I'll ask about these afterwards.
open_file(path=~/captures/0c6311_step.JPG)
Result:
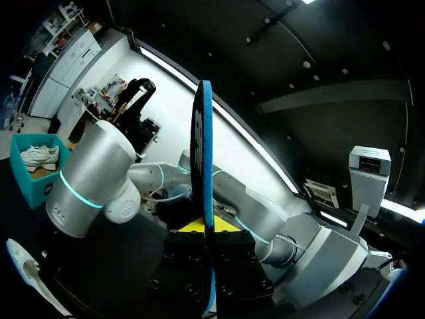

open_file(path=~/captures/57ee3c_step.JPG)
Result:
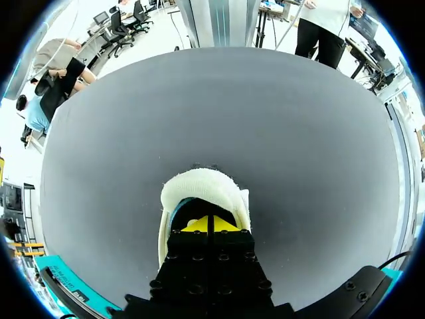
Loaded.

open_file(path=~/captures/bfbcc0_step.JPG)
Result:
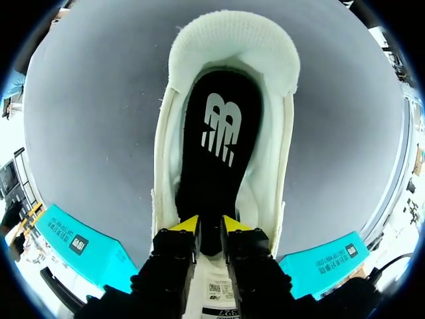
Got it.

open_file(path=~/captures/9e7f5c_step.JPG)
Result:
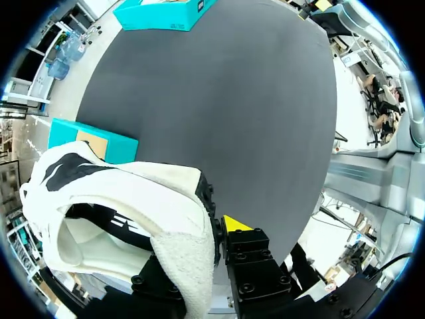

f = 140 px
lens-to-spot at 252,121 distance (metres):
0.4
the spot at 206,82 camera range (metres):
0.4
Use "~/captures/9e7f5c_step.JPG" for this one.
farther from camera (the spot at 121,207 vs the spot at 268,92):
spot at 268,92
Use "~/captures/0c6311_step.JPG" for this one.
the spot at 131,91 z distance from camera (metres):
1.8
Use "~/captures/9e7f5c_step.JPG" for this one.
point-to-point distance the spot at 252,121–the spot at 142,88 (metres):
0.3
